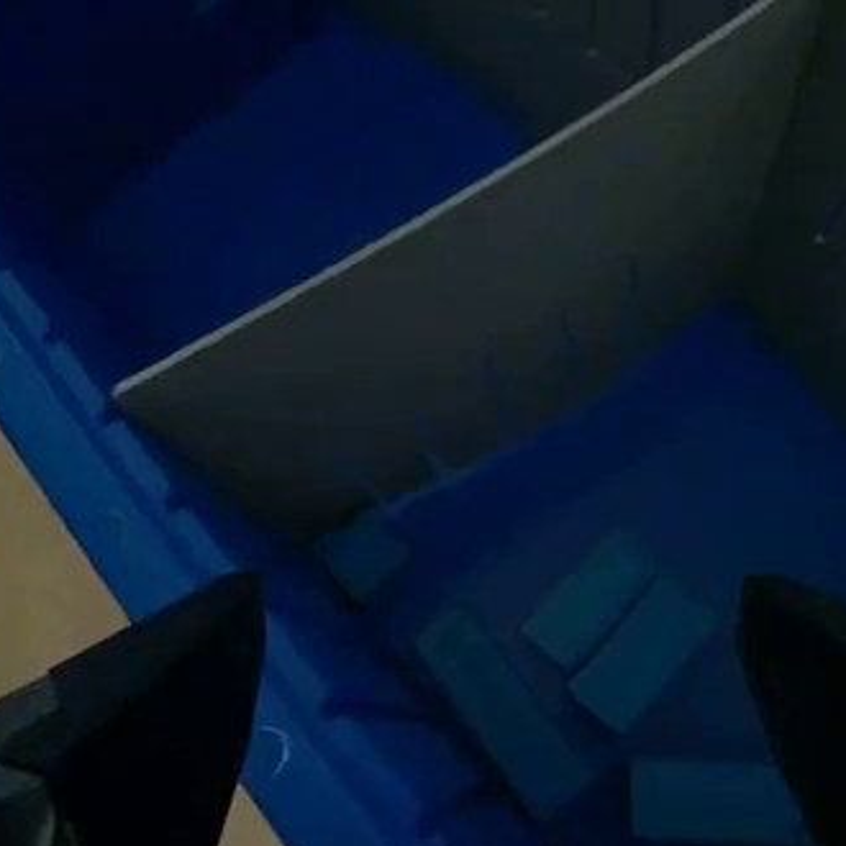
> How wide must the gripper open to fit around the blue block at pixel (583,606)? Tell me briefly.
Approximately 2.9 centimeters.
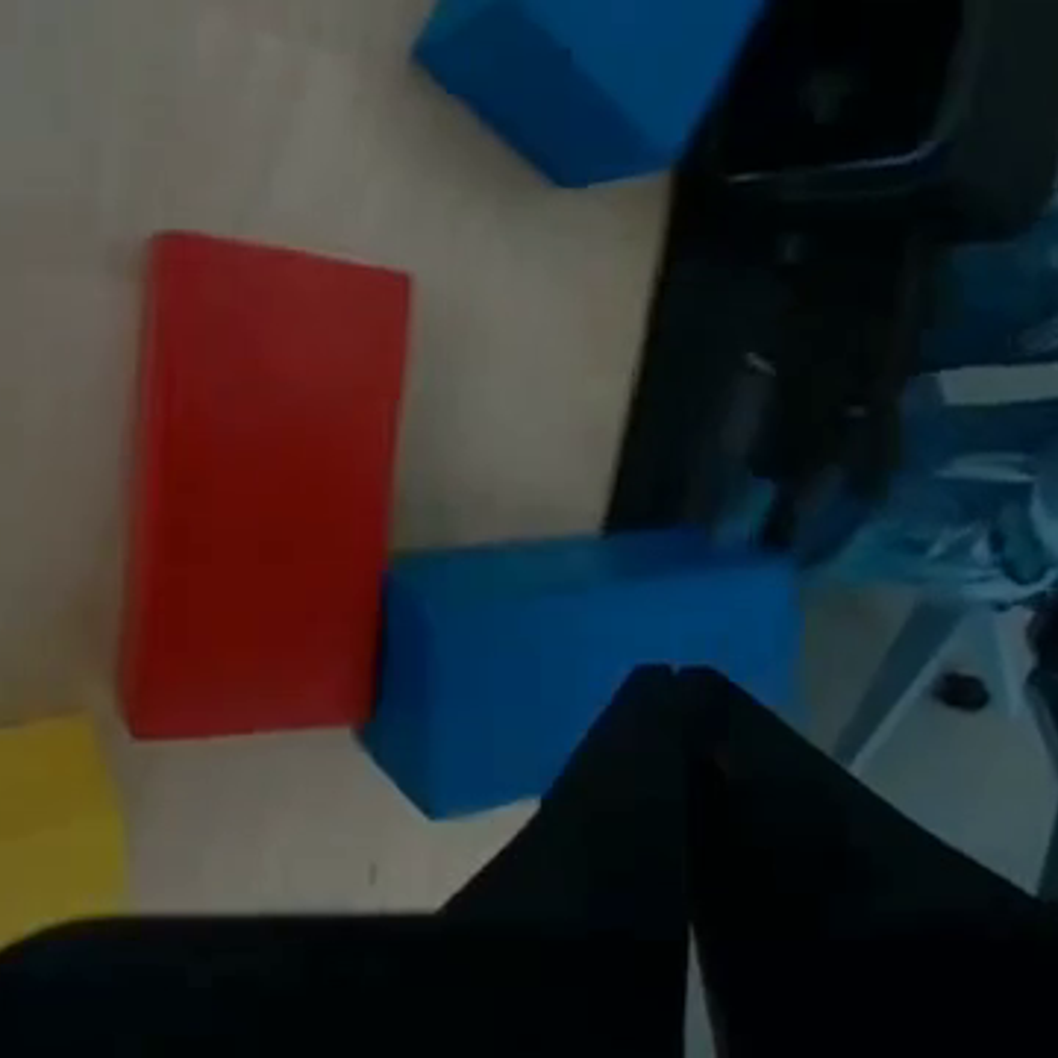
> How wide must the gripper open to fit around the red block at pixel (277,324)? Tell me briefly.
Approximately 3.1 centimeters.
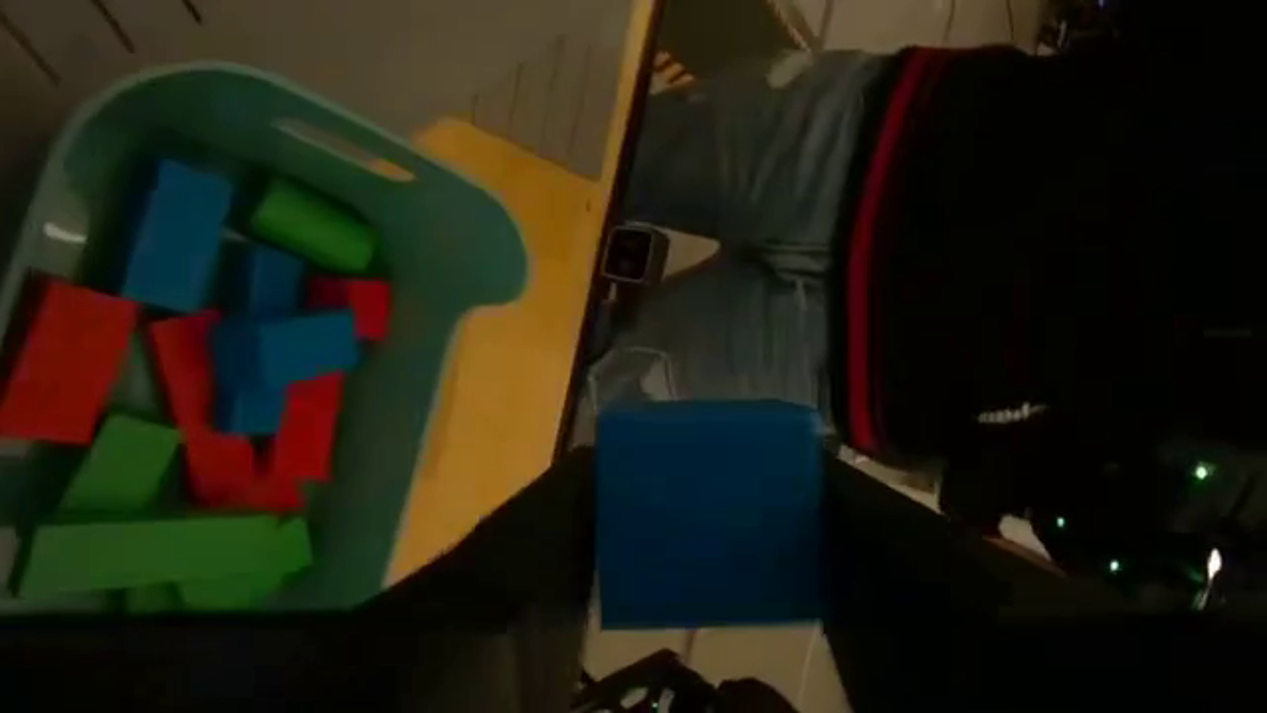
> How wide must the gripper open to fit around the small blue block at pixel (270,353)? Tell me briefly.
Approximately 2.8 centimeters.
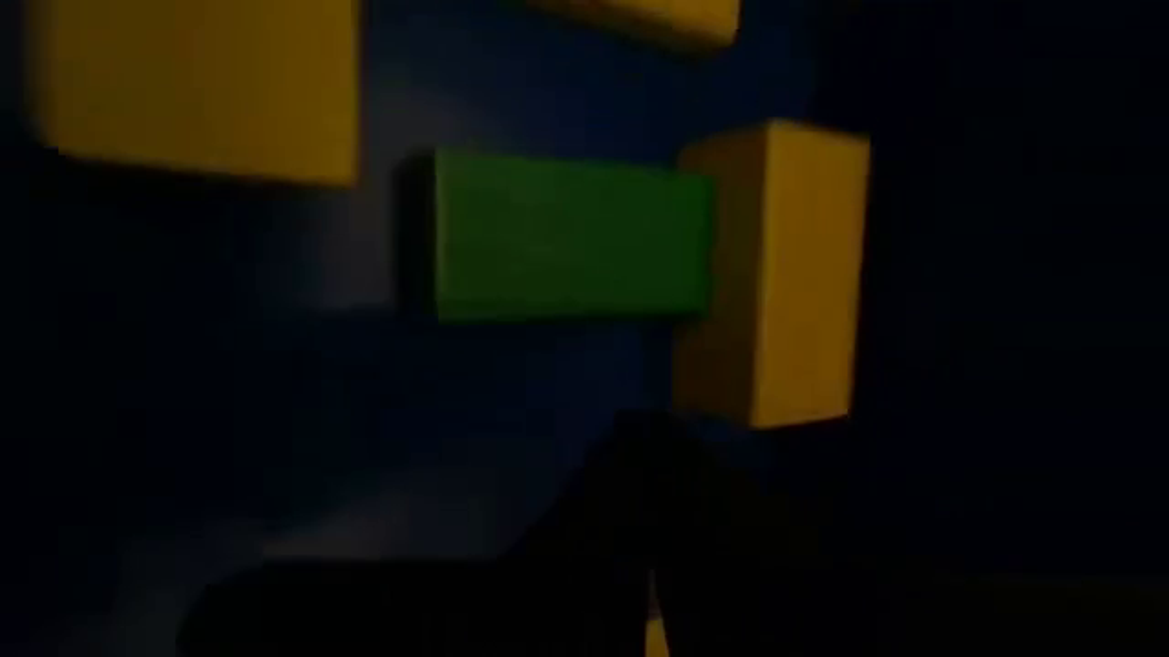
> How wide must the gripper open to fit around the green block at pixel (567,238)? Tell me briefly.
Approximately 3.0 centimeters.
